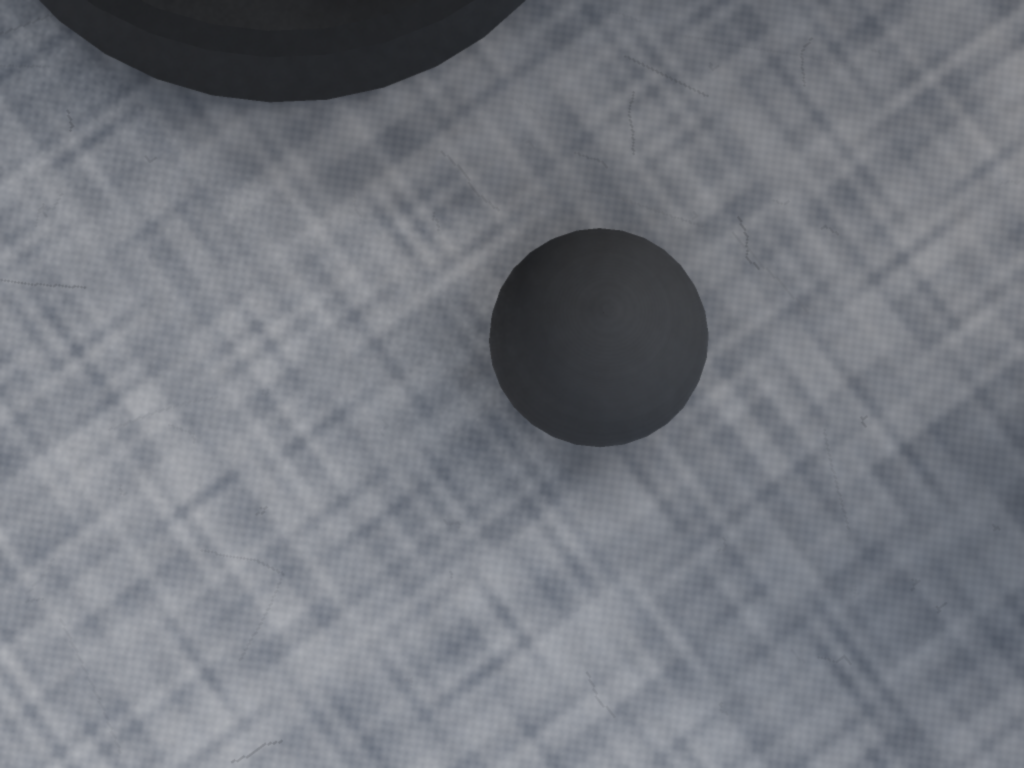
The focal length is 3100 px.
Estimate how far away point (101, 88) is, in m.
0.636
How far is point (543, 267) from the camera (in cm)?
59.4
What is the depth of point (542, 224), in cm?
63.4
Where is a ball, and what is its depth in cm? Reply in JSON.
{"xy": [598, 337], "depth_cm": 58.6}
